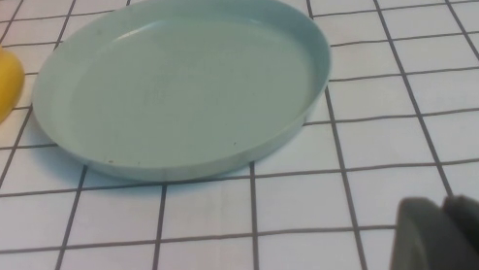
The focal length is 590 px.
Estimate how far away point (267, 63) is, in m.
0.39
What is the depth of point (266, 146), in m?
0.32
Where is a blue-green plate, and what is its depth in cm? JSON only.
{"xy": [183, 86], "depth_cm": 38.6}
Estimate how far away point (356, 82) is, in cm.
37.2
